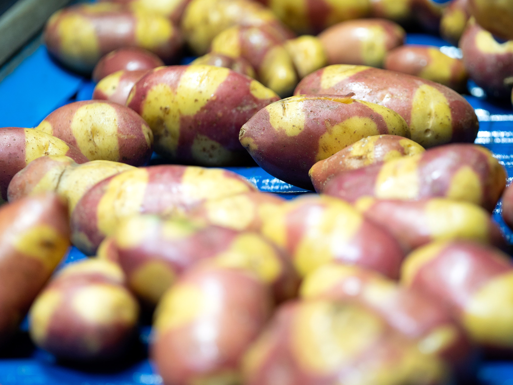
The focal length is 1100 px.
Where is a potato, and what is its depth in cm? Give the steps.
Location: (147, 198)
Edges: (71, 221), (236, 174)
Size in pixels = sqrt((236 - 71)^2 + (221 - 174)^2) = 172 px
Physical size ≈ 9.8 cm
Depth = focal length * physical size / size in pixels = 1100 * 9.8 / 172 = 62.7 cm
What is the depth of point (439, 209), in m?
0.590
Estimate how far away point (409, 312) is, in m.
0.513
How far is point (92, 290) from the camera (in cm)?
55.2
